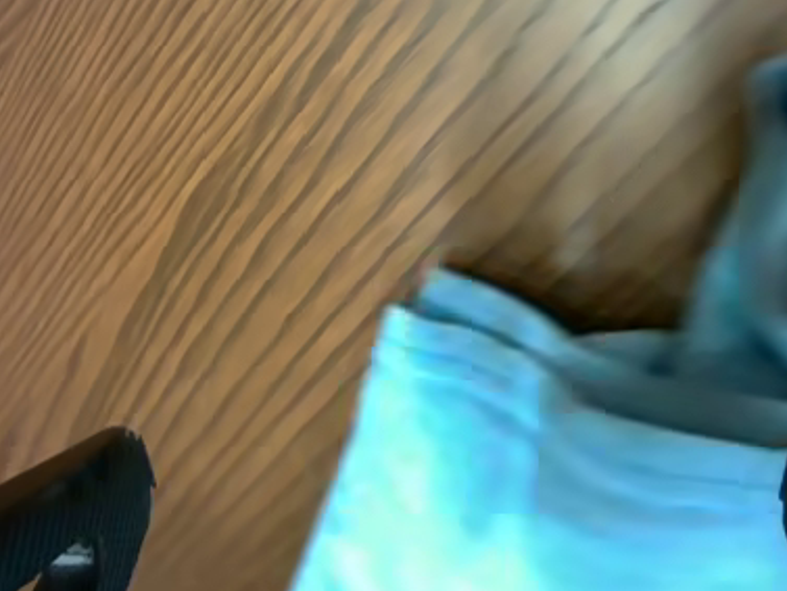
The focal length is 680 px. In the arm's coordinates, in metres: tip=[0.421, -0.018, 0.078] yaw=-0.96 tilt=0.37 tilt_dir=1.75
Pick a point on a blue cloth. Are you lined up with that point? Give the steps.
Blue cloth: at (562, 470)
Going straight down, the gripper lands at: (580, 270)
Gap right in the image ≈ 0.001 m
Gap up in the image ≈ -0.048 m
Image right, in the arm's axes = (cos(yaw), sin(yaw)) = (cos(-0.96), sin(-0.96)) = (0.574, -0.819)
Image up, in the arm's axes = (-sin(yaw), cos(yaw)) = (0.819, 0.574)
Move = gap right * image right + gap up * image up = 0.001 * (0.574, -0.819) + (-0.048) * (0.819, 0.574) = (-0.039, -0.028) m
New position = tip + move = (0.421, -0.018) + (-0.039, -0.028) = (0.382, -0.046) m
Length of the move = sqrt((-0.039)^2 + (-0.028)^2) = 0.048 m
Lined up (within 0.02 m)? 0.048 >= 0.02, so no
